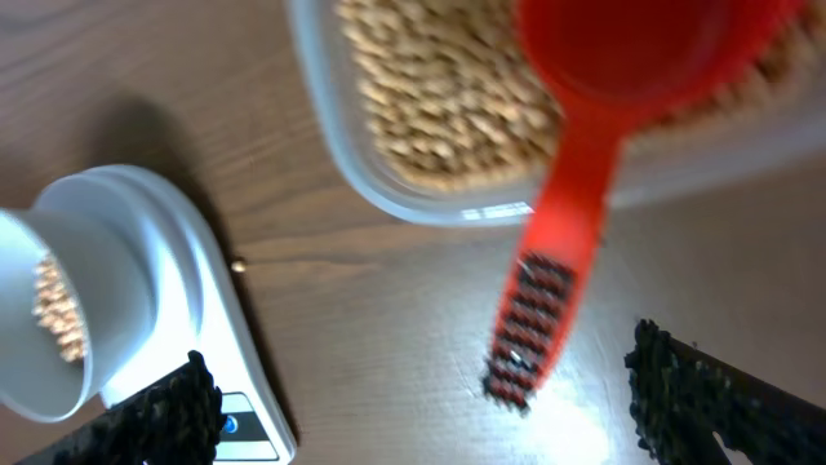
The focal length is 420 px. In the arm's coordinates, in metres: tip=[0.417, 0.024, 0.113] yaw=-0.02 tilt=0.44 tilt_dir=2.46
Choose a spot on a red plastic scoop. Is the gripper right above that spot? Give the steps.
Red plastic scoop: at (629, 57)
Spot straight below the gripper: (496, 262)
Error right in the image ≈ 0.045 m
Error up in the image ≈ 0.080 m
Image right, in the arm's axes = (cos(yaw), sin(yaw)) = (cos(-0.02), sin(-0.02)) = (1.000, -0.020)
Image up, in the arm's axes = (-sin(yaw), cos(yaw)) = (0.020, 1.000)
Move = error right · image right + error up · image up = 0.045 · (1.000, -0.020) + 0.080 · (0.020, 1.000) = (0.047, 0.079) m
Goal = tip + move = (0.417, 0.024) + (0.047, 0.079) = (0.464, 0.103) m
Length of the move = √(0.047² + 0.079²) = 0.092 m
Lined up (within 0.02 m)? 0.092 ≥ 0.02, so no
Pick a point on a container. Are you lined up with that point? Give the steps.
Container: at (772, 141)
Spot straight below the gripper: (496, 262)
Error right in the image ≈ 0.081 m
Error up in the image ≈ 0.055 m
Image right, in the arm's axes = (cos(yaw), sin(yaw)) = (cos(-0.02), sin(-0.02)) = (1.000, -0.020)
Image up, in the arm's axes = (-sin(yaw), cos(yaw)) = (0.020, 1.000)
Move = error right · image right + error up · image up = 0.081 · (1.000, -0.020) + 0.055 · (0.020, 1.000) = (0.082, 0.053) m
Goal = tip + move = (0.417, 0.024) + (0.082, 0.053) = (0.499, 0.077) m
Length of the move = √(0.082² + 0.053²) = 0.098 m
Lined up (within 0.02 m)? 0.098 ≥ 0.02, so no
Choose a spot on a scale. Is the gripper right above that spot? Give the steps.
Scale: at (119, 194)
Spot straight below the gripper: (496, 262)
Error right in the image ≈ -0.209 m
Error up in the image ≈ 0.031 m
Image right, in the arm's axes = (cos(yaw), sin(yaw)) = (cos(-0.02), sin(-0.02)) = (1.000, -0.020)
Image up, in the arm's axes = (-sin(yaw), cos(yaw)) = (0.020, 1.000)
Move = error right · image right + error up · image up = -0.209 · (1.000, -0.020) + 0.031 · (0.020, 1.000) = (-0.208, 0.035) m
Goal = tip + move = (0.417, 0.024) + (-0.208, 0.035) = (0.209, 0.059) m
Length of the move = √((-0.208)² + 0.035²) = 0.211 m
Lined up (within 0.02 m)? 0.211 ≥ 0.02, so no
